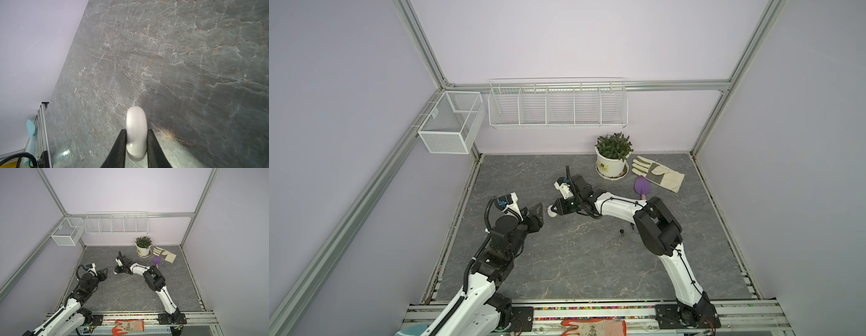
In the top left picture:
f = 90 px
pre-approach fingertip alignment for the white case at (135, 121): 0.1 cm right, 1.6 cm up
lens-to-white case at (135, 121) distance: 8.9 cm
